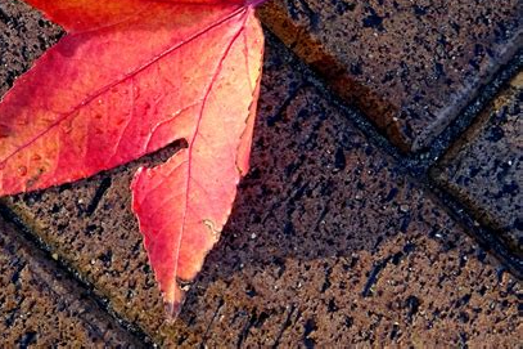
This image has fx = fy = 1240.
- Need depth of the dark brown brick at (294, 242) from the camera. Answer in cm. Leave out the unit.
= 39.4
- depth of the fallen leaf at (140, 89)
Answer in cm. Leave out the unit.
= 35.3
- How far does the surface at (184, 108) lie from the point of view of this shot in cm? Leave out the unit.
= 35.3
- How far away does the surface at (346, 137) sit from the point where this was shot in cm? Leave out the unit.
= 39.7
